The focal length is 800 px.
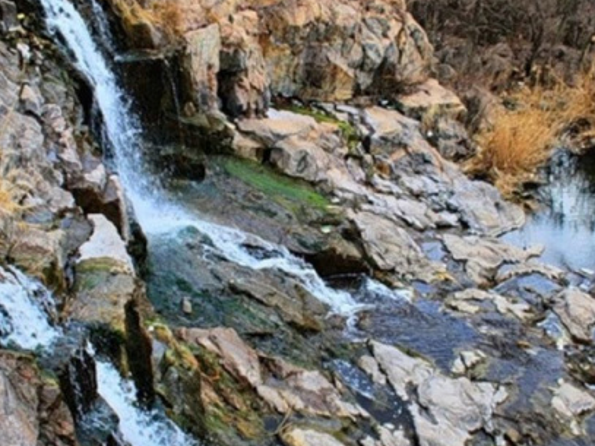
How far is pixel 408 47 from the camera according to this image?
11318 millimetres

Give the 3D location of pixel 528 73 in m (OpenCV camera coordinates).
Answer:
(3.90, -2.52, 13.52)

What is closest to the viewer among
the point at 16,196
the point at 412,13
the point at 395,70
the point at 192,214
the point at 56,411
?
the point at 56,411

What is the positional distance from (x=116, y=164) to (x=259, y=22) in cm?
390

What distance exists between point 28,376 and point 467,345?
3930 mm

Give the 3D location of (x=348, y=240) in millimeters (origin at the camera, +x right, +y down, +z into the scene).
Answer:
(468, 161, 7302)

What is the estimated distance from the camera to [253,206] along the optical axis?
24.2 feet

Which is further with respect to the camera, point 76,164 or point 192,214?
point 192,214

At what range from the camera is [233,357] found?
5038mm

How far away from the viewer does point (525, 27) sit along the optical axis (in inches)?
554

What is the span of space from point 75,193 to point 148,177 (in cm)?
211

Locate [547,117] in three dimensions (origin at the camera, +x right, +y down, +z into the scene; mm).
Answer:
(3698, -1555, 11823)

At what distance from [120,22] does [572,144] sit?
7257mm

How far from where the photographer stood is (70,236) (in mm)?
4437

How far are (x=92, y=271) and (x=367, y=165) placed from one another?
5.32 m

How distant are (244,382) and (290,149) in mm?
3873

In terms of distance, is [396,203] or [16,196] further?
[396,203]

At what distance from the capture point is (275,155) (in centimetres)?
832

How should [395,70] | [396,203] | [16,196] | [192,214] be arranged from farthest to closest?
1. [395,70]
2. [396,203]
3. [192,214]
4. [16,196]

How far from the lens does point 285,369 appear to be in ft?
17.2

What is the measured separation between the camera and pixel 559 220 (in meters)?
9.63

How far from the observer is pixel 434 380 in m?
5.54

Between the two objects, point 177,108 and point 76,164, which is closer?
point 76,164
